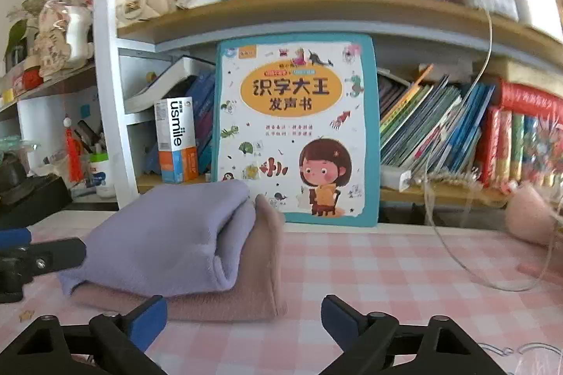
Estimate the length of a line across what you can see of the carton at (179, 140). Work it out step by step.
Real size ≈ 6.4 cm
Endpoints: (157, 142), (195, 139)
Size in pixels = √((195 − 157)² + (142 − 139)²) = 38 px
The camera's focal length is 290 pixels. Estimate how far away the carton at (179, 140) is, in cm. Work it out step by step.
Depth = focal length × real size ÷ size in pixels = 290 × 6.4 ÷ 38 = 48.8 cm
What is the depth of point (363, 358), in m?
0.063
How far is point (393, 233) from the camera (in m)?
0.345
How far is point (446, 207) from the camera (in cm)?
35.6
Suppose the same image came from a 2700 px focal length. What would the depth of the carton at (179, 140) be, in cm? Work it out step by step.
Depth = focal length × real size ÷ size in pixels = 2700 × 6.4 ÷ 38 = 454.7 cm
